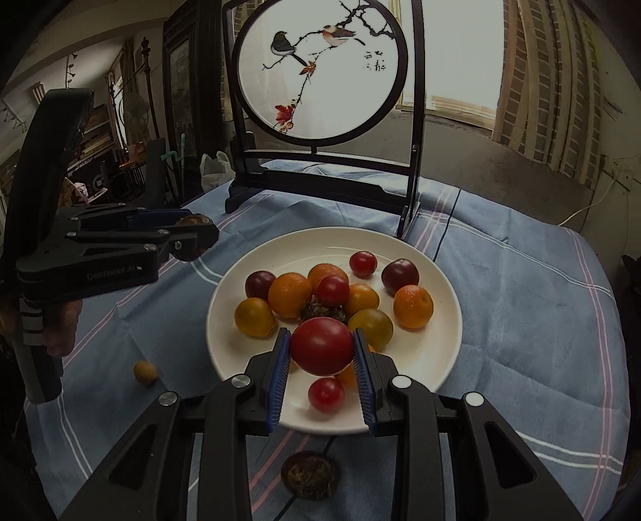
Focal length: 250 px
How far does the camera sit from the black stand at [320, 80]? About 29.0cm.
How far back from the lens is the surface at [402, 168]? About 32.1cm.
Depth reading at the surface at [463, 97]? About 65.9cm.
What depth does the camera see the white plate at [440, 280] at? About 25.1cm.
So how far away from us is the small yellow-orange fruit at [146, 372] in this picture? About 19.0cm.
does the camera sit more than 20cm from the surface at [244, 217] Yes.
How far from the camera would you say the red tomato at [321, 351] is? About 10.5cm.
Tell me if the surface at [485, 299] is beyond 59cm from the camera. No.
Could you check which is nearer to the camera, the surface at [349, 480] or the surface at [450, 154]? The surface at [349, 480].
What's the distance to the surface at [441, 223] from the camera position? About 39.9cm.
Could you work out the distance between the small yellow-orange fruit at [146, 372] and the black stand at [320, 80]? About 44.3cm.
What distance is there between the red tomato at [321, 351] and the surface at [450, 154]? About 101.4cm.
